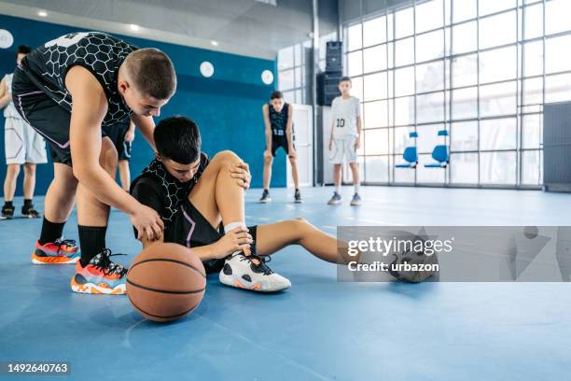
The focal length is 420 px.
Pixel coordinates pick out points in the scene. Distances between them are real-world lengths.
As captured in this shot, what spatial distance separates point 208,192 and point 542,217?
3023mm

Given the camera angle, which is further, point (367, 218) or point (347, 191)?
point (347, 191)

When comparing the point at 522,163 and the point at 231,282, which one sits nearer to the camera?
the point at 231,282

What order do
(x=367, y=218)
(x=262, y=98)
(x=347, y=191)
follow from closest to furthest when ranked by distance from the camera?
1. (x=367, y=218)
2. (x=347, y=191)
3. (x=262, y=98)

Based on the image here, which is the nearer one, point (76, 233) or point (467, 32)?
point (76, 233)

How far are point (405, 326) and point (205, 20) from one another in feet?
28.9

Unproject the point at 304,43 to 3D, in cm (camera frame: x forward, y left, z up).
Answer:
(1091, -49, 380)

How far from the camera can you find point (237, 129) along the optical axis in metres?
9.30

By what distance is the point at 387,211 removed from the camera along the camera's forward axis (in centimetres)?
420

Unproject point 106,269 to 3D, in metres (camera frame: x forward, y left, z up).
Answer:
(1.61, 0.68, -0.30)

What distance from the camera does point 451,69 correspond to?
943 cm

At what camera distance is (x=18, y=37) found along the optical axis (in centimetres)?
690

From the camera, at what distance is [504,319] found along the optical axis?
1.21 m

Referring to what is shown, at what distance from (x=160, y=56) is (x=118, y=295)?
2.87 feet

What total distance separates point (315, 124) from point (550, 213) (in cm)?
771

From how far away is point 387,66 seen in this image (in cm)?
1070

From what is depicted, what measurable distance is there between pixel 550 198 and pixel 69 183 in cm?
585

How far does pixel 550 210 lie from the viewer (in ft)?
13.1

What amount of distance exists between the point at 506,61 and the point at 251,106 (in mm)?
5413

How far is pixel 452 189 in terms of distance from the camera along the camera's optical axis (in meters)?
8.79

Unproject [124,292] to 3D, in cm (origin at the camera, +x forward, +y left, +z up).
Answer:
(158, 60, -38)

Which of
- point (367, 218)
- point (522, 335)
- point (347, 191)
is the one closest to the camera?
point (522, 335)

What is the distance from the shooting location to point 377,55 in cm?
1098
